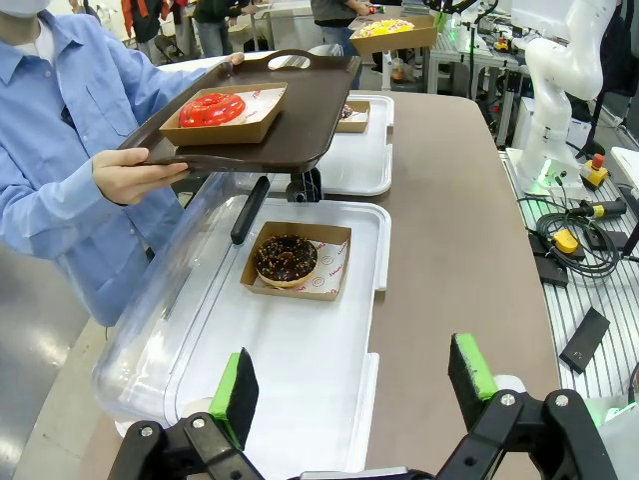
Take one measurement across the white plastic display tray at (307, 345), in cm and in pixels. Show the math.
Actual size ≈ 23.8 cm
Opposite edges: (191, 329), (367, 346)
Apparent size = √((367 − 191)² + (346 − 329)²) = 177 px
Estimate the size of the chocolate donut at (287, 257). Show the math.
Actual size ≈ 9.3 cm
Opposite edges: (256, 261), (317, 261)
Apparent size = 317 − 256 = 61 px
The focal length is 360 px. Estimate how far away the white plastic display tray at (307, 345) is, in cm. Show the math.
Depth = focal length × actual size ÷ apparent size = 360 × 23.8 ÷ 177 = 48.4 cm
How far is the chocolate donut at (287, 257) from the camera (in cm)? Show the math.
Depth = focal length × actual size ÷ apparent size = 360 × 9.3 ÷ 61 = 54.9 cm
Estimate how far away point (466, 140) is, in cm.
88.6
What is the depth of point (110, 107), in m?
0.519
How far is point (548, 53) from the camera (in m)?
0.689
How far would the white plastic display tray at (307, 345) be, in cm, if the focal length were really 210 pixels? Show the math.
Depth = focal length × actual size ÷ apparent size = 210 × 23.8 ÷ 177 = 28.2 cm
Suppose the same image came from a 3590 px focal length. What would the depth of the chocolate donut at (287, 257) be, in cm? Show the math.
Depth = focal length × actual size ÷ apparent size = 3590 × 9.3 ÷ 61 = 547.3 cm
